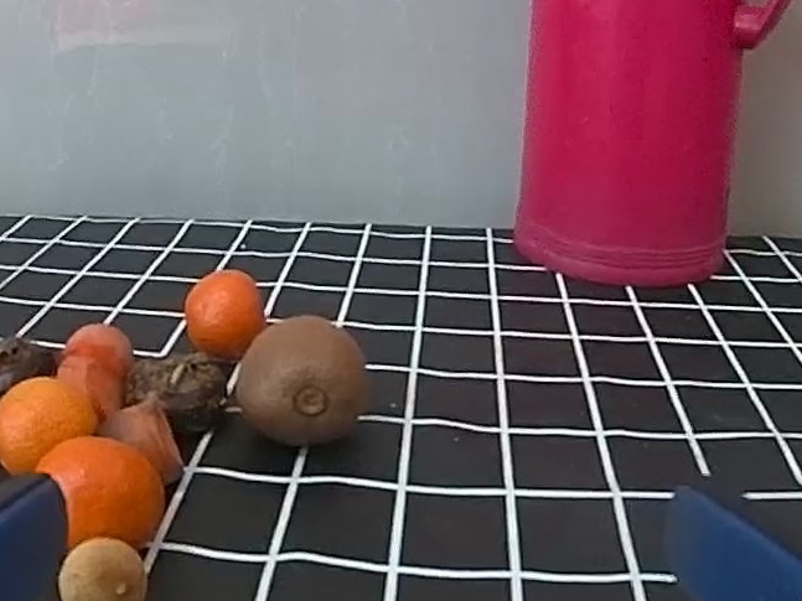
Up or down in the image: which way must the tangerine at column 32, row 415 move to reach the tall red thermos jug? up
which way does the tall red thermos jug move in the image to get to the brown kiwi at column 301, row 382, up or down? down
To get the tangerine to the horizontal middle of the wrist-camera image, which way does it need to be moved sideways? right
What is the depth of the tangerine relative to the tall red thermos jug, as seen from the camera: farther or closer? closer
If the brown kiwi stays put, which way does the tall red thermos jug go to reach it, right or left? left
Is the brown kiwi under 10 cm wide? yes
